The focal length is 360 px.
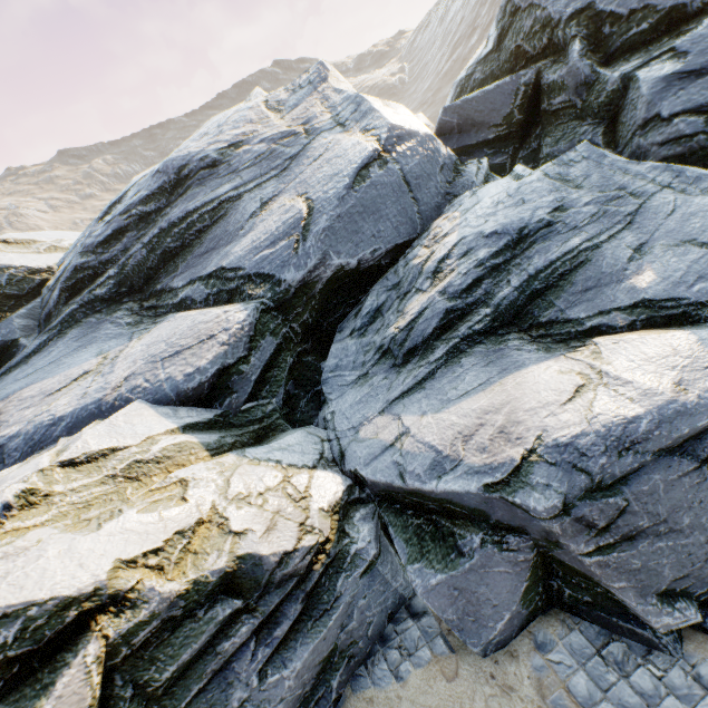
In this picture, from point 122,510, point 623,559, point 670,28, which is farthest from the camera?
point 670,28

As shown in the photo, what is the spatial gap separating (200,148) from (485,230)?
9031 millimetres

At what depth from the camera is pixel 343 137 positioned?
343 inches

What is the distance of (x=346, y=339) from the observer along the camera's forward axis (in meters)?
7.16

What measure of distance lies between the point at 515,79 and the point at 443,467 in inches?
422

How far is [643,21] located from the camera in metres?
7.35

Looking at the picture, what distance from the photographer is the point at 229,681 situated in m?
3.62

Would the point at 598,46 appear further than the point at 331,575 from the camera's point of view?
Yes

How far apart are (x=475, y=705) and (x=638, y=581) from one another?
2089 millimetres

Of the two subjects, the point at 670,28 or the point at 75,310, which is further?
the point at 75,310

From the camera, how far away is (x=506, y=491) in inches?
134

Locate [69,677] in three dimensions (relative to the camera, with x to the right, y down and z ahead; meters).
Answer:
(-2.26, 2.57, 2.83)

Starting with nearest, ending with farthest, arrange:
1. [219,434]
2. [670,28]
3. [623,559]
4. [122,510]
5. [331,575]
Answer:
[623,559], [122,510], [331,575], [219,434], [670,28]

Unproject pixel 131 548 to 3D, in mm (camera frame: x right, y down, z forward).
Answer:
(-2188, 1903, 3500)

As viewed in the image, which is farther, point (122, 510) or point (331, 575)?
point (331, 575)

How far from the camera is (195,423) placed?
539 cm

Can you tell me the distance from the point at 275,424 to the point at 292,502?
2.06 meters

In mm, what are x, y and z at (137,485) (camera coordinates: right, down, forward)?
(-2634, 1602, 4345)

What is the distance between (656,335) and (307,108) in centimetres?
1064

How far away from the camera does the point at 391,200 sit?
7.34 m

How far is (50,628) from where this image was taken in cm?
301

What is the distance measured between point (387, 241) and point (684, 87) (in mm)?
5814

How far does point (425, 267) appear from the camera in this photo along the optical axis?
6356 mm
